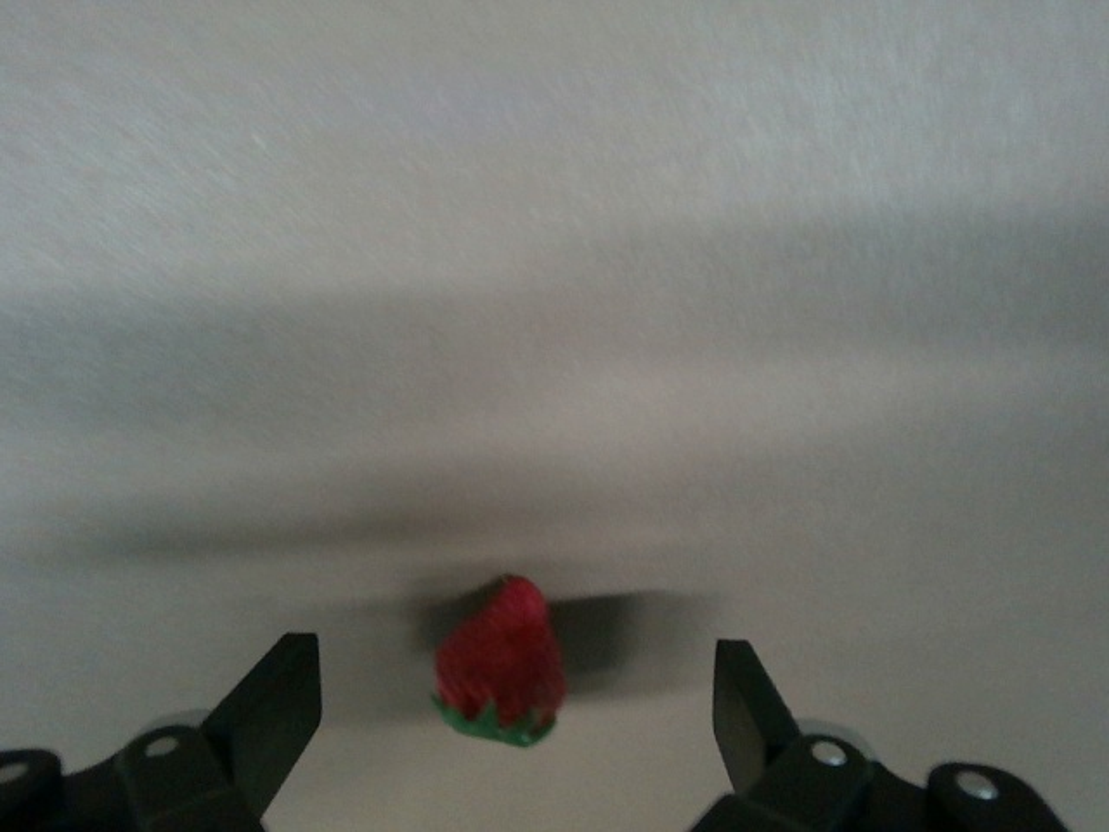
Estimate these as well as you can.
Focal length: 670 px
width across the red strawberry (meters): 0.029
